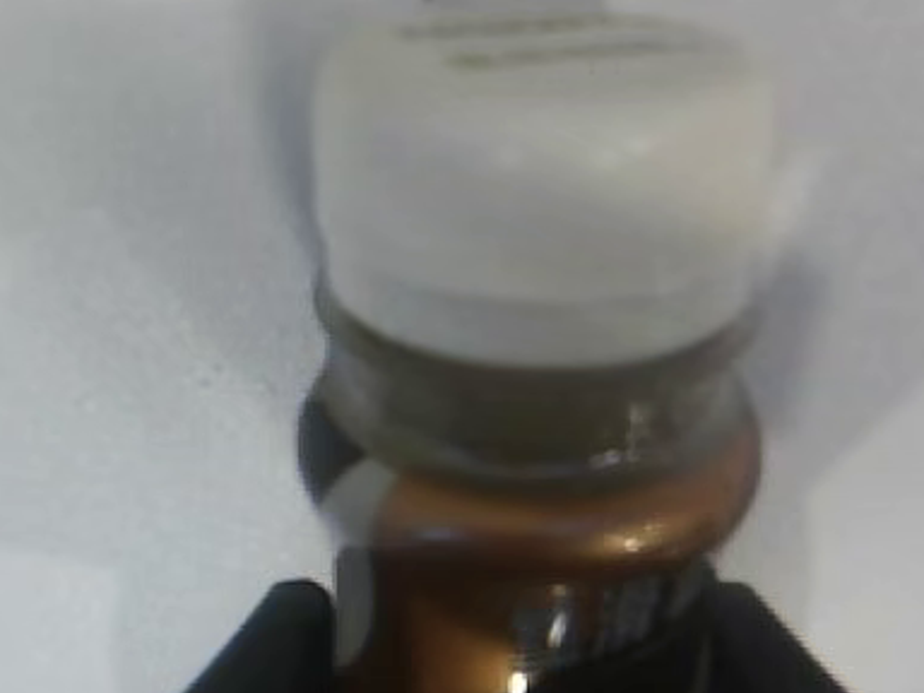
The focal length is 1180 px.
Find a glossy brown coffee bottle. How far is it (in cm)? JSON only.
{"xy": [532, 458], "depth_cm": 8.0}
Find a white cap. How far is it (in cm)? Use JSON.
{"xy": [545, 181], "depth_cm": 7.3}
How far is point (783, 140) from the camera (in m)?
0.11
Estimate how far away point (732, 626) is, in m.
0.11
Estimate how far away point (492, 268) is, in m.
0.07
